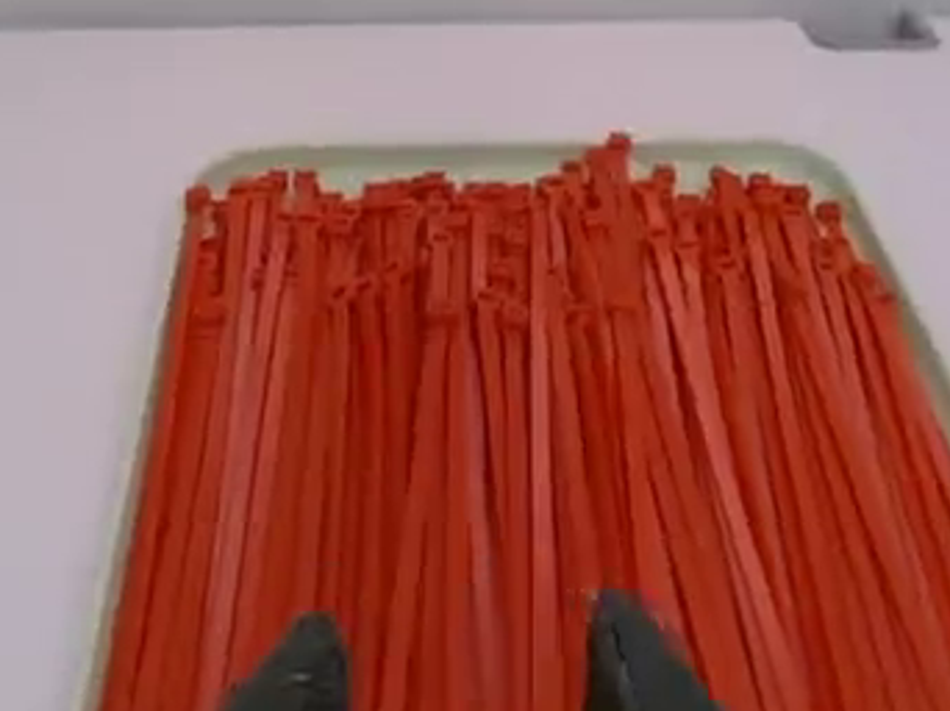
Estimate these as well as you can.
- the tray located at (168, 309) side relative to gripper (left/right): Left
